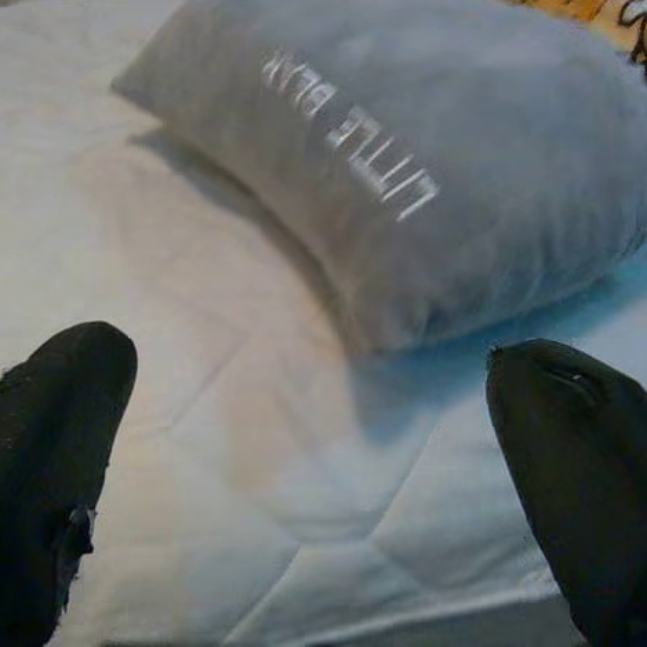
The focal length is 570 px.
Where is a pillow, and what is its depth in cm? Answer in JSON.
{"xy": [426, 135], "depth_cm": 27.0}
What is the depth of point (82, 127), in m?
0.585
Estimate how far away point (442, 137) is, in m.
0.268
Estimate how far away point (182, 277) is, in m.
0.394
